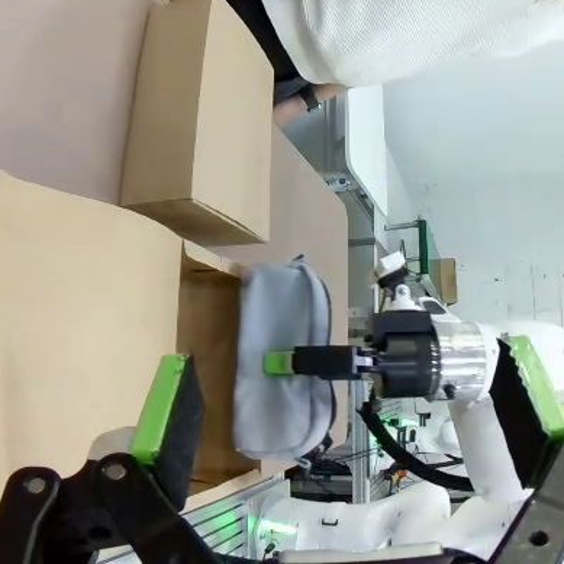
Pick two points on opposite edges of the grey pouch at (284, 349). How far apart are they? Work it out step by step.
Actual size ≈ 19.8 cm
Edge pixels: (284, 264), (284, 458)
Apparent size = 458 - 264 = 194 px
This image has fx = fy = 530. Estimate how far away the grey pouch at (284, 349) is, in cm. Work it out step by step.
Depth = focal length · actual size / apparent size = 530 · 19.8 / 194 = 54.1 cm
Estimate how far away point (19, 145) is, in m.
0.371
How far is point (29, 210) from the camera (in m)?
0.287
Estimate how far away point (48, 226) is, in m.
0.300
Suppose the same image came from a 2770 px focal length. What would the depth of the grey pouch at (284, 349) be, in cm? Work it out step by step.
Depth = focal length · actual size / apparent size = 2770 · 19.8 / 194 = 282.7 cm
